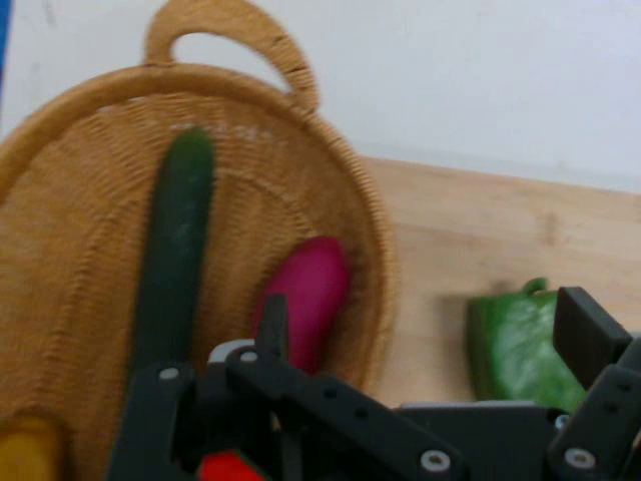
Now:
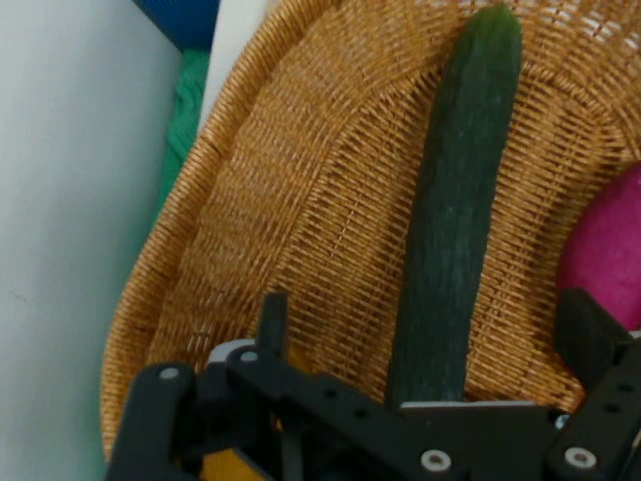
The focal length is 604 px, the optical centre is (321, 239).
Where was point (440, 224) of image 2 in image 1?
[148, 308]
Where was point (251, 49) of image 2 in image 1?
out of view
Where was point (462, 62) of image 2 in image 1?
[165, 177]
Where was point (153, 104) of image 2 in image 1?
out of view
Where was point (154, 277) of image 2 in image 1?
out of view
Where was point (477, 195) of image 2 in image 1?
[178, 282]
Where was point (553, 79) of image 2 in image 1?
[253, 180]
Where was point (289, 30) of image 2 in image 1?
[15, 166]
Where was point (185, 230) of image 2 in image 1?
out of view
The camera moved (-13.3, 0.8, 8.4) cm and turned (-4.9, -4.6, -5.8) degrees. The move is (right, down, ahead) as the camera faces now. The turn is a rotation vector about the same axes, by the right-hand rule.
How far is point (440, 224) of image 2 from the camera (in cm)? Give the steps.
Same point in image 1: (148, 308)
Lens distortion: small
With the camera's turn undone = (148, 308) rotated by (4.9, 4.6, 5.8) degrees = (197, 240)
Parallax in x = 197 - 440 = -243 px
Pixels from centre = 197 - 321 = -124 px
Depth = (focal length * move right - pixels from centre * move ahead) / parallax = (604 * (-13.3) - (-124) * 8.4) / (-243) = (-8033.2 - (-1041.6)) / (-243) = -6991.6 / (-243) = 28.8 cm
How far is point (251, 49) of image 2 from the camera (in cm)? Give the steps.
Same point in image 1: out of view, so can't triangulate
Estimated depth ≈ 28.7 cm
